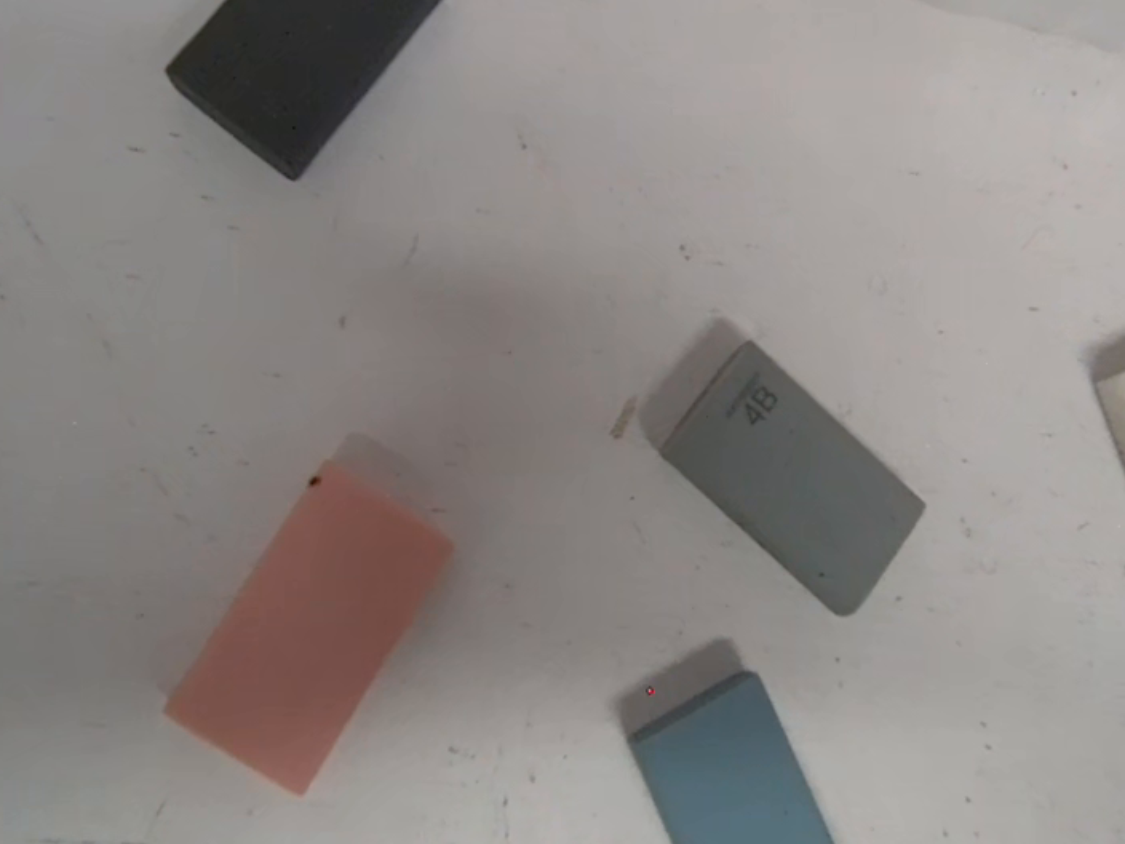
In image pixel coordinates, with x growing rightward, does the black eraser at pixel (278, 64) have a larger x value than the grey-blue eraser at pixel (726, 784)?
no
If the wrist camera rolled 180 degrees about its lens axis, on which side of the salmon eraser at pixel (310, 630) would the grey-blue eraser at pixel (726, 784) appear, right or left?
left
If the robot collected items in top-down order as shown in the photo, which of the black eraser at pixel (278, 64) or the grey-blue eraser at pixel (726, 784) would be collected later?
the grey-blue eraser
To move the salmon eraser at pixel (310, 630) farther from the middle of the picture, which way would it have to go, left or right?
left
